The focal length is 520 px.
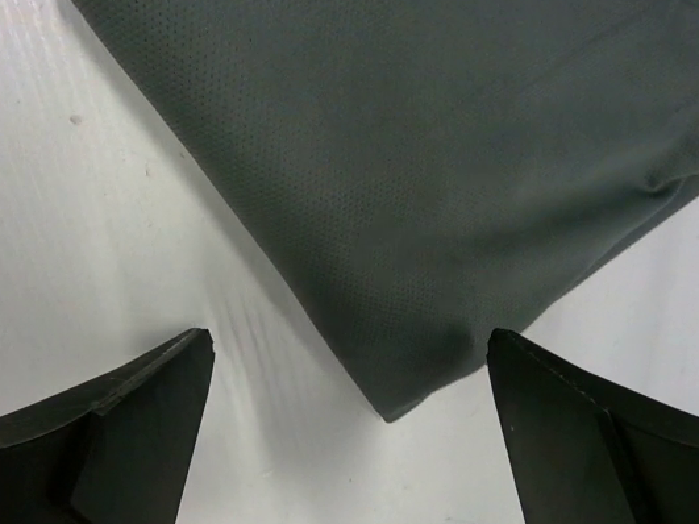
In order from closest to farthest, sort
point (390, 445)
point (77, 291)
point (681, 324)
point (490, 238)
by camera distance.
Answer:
point (77, 291) < point (490, 238) < point (390, 445) < point (681, 324)

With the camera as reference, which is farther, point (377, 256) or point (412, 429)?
point (412, 429)

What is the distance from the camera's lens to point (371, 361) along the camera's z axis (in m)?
0.17

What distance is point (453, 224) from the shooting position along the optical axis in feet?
0.52

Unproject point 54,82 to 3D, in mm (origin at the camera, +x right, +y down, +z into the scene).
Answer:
(-67, -41, 118)

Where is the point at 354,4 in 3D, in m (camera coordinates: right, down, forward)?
(0.001, -0.064, 0.130)

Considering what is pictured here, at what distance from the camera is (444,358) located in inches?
6.80

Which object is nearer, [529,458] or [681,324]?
[529,458]

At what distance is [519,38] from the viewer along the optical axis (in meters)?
0.15

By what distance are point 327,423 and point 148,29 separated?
13.4 centimetres

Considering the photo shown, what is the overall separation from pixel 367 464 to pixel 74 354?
0.372ft

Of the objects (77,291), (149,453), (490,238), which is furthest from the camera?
(490,238)

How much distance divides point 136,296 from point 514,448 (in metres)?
0.11

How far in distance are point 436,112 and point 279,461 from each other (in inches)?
5.02

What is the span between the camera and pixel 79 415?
0.08 m

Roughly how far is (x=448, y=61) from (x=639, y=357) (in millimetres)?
176

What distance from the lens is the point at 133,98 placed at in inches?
4.92

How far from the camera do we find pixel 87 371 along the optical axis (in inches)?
5.67

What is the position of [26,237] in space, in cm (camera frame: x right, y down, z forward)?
(-7.9, -0.6, 12.6)

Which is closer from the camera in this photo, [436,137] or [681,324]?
[436,137]

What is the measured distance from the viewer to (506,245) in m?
0.17

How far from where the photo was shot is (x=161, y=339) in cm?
14.9

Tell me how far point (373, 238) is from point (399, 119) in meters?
0.03
